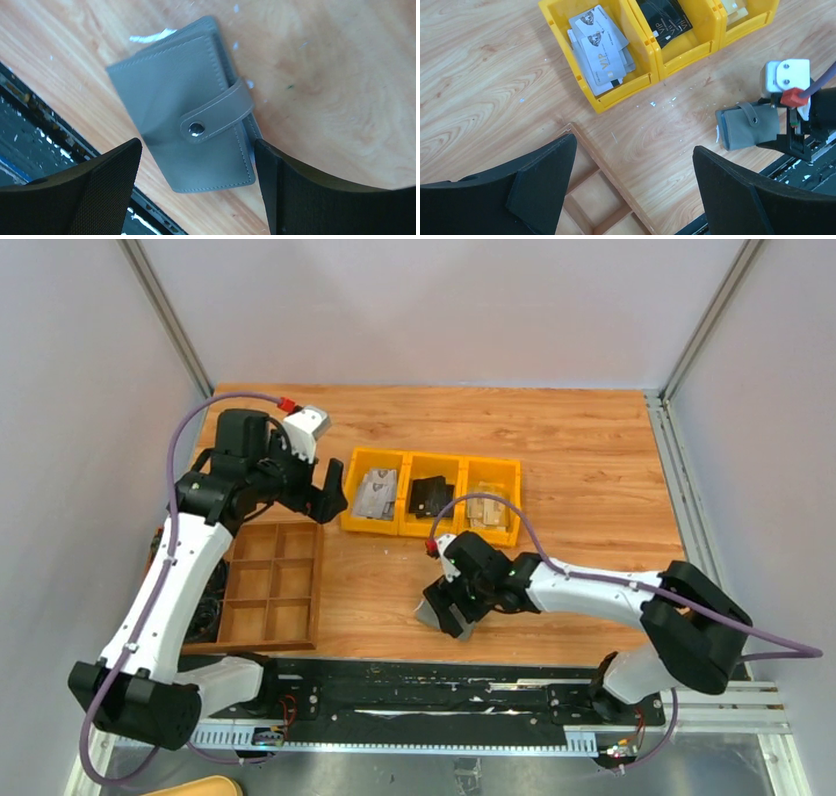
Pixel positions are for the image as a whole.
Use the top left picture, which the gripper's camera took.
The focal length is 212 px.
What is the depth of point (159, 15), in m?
0.134
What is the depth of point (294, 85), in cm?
13.4
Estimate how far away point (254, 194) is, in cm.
17.1
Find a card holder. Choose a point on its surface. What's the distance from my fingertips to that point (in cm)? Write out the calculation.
Where the fingertips would meet: pixel (197, 144), depth ≈ 14.9 cm
Card holder: pixel (162, 98), depth ≈ 13.0 cm
Forward = object depth − fingertip depth = 13.0 − 14.9 = -1.9 cm
Right of the fingertips ≈ -2.1 cm
Down from the fingertips ≈ -3.1 cm
Straight-line distance = √(forward² + right² + down²) = √((-1.9)² + (-2.1)² + (-3.1)²) = 4.2 cm
